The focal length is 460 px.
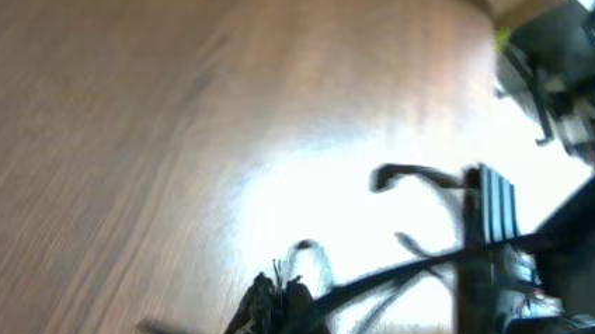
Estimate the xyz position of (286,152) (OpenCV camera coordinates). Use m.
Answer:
(-0.010, -0.013, 0.399)

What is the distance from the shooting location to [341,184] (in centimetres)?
42.1

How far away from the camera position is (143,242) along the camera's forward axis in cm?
30.6

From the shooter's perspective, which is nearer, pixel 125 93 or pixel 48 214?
pixel 48 214

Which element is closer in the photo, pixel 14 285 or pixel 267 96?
pixel 14 285

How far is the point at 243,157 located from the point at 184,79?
0.08 metres

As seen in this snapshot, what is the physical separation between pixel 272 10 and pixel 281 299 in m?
0.41

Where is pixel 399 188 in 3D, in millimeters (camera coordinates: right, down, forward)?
(101, 21, 460)

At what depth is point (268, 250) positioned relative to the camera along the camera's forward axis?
35.6 centimetres

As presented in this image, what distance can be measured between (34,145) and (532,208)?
1.821ft

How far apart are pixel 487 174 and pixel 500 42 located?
28.2 centimetres

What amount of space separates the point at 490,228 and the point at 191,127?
333 mm

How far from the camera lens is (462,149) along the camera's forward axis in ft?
1.79

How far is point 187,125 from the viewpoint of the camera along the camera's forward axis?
13.95 inches

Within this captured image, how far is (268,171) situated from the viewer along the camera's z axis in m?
0.38

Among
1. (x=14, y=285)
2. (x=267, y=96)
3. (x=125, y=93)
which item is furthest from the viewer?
(x=267, y=96)

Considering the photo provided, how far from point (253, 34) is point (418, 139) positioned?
21.5 cm

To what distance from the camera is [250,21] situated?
43.0 cm

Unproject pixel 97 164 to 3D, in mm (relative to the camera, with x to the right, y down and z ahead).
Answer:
(-136, -2, 307)

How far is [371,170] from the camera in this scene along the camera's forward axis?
448mm

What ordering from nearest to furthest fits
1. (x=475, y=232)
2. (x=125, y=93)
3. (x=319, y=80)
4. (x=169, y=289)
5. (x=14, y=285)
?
1. (x=14, y=285)
2. (x=169, y=289)
3. (x=125, y=93)
4. (x=319, y=80)
5. (x=475, y=232)

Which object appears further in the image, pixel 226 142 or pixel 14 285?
pixel 226 142

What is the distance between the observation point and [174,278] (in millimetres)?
309
